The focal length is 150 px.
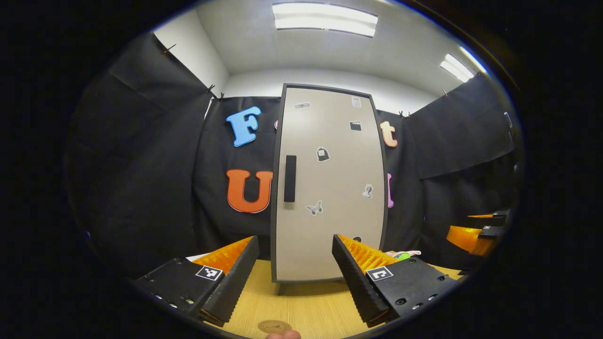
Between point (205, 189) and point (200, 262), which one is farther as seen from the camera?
point (205, 189)

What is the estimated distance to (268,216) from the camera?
78.9 centimetres

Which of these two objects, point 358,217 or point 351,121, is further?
point 351,121

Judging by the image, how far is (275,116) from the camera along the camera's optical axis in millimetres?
1042

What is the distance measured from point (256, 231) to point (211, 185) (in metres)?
0.419

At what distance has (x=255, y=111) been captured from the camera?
40.65 inches

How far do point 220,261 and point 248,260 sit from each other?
0.031m

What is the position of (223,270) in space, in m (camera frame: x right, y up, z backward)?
(-0.053, -0.078, -0.072)

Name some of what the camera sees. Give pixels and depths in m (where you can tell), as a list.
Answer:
- tall beige cabinet [330,188]: 0.439 m
- wooden table [301,306]
- round brown coaster [274,326]
- black handle [289,178]: 0.424 m

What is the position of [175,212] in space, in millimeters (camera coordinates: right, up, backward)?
(-713, -268, -601)

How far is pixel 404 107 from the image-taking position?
1492mm

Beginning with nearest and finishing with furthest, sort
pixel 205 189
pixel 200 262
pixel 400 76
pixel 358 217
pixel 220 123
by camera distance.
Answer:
pixel 200 262 → pixel 358 217 → pixel 205 189 → pixel 220 123 → pixel 400 76

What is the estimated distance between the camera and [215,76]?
1.418m

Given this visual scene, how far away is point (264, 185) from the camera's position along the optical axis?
843 millimetres

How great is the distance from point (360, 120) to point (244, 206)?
75.9 cm

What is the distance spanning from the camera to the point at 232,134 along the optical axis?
952 millimetres

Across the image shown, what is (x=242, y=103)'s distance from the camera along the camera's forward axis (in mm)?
1048

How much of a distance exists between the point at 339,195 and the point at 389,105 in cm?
178.8
